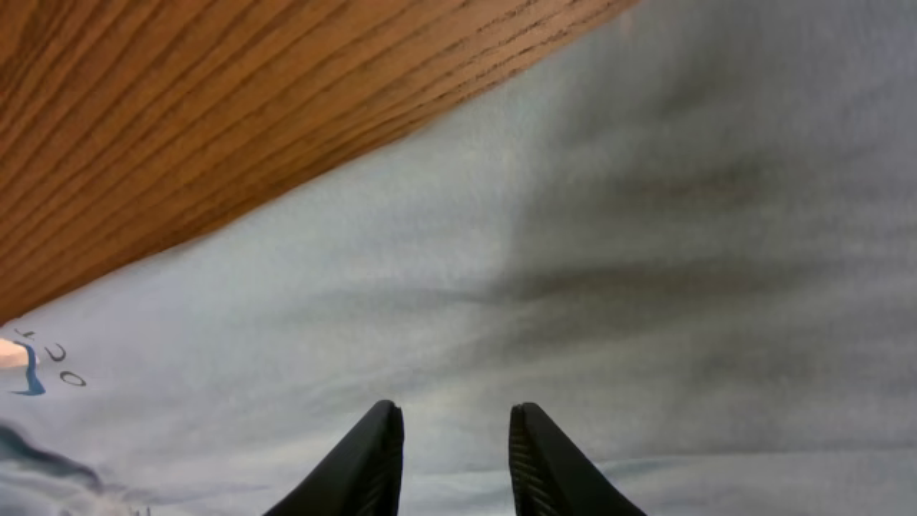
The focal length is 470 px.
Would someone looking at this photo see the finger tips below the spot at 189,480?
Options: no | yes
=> no
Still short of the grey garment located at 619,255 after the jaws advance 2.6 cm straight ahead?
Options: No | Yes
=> Yes
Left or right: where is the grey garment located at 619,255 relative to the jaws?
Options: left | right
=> right
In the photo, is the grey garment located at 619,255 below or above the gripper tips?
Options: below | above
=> above
